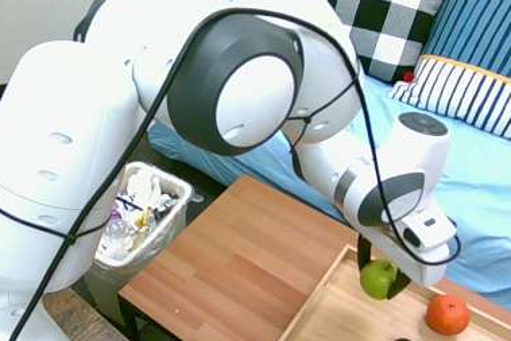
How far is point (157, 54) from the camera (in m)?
0.389
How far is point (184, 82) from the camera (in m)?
0.368
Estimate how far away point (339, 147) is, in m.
0.733
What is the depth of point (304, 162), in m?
0.758
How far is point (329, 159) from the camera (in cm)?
73.2
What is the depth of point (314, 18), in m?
0.454
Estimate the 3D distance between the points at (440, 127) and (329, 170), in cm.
15.3
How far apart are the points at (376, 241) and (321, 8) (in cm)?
51.6
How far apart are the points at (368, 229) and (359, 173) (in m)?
0.222
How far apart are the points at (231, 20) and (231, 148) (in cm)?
9.5
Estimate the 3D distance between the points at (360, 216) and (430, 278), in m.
0.187
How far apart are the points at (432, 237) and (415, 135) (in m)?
0.162
